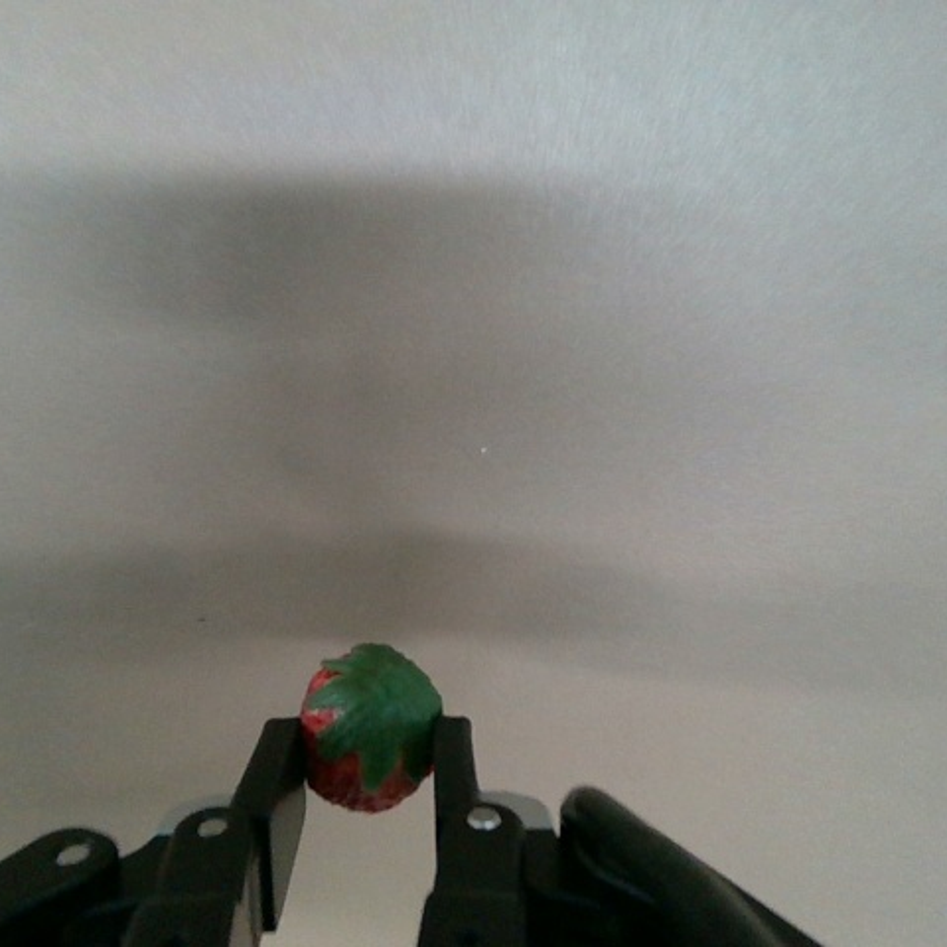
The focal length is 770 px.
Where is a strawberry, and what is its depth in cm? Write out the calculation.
Pixel: (367, 709)
Edges: (354, 810), (382, 646)
Apparent size = √((382 - 354)² + (810 - 646)²) = 166 px
Actual size ≈ 3.3 cm
Depth = focal length · actual size / apparent size = 770 · 3.3 / 166 = 15.3 cm
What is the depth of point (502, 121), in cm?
17.8
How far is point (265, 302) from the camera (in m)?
0.197
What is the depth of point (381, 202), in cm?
18.6
